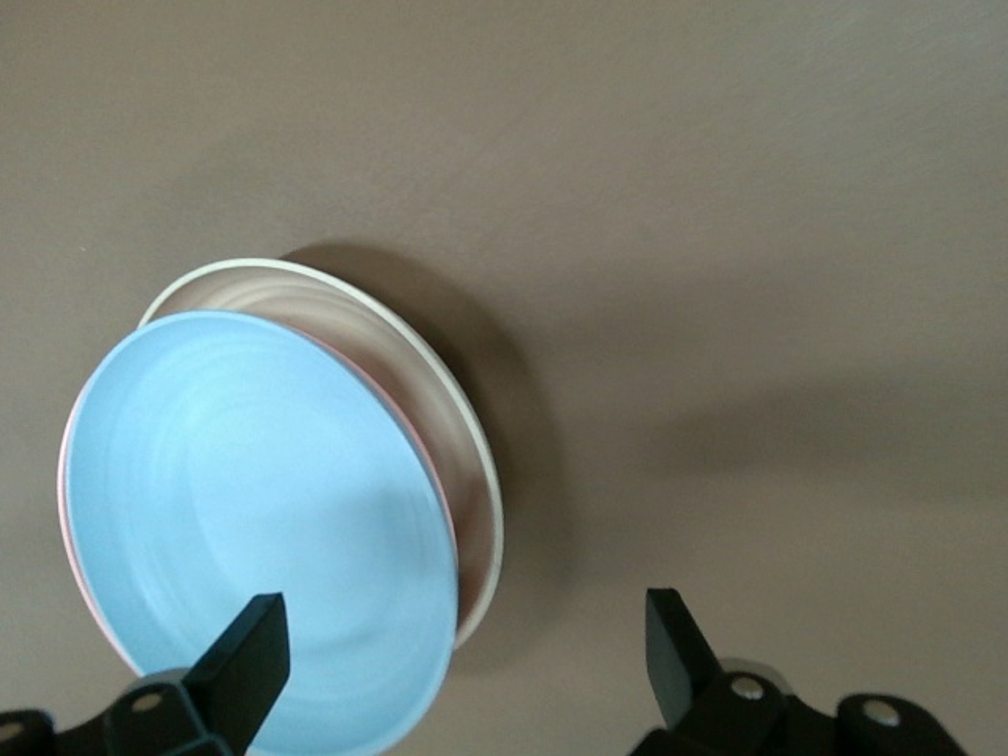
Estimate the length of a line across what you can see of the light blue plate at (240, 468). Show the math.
Physical size ~ 18.5 cm
Opposite edges: (78, 412), (451, 650)
Size in the image = sqrt((451 - 78)**2 + (650 - 412)**2) = 442 px
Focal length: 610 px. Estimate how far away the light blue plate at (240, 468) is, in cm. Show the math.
Depth = focal length * physical size / size in the image = 610 * 18.5 / 442 = 25.5 cm
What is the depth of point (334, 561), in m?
0.264
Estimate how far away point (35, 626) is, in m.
0.395
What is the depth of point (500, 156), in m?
0.223
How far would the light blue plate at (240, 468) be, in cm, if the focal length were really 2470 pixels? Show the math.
Depth = focal length * physical size / size in the image = 2470 * 18.5 / 442 = 103.4 cm
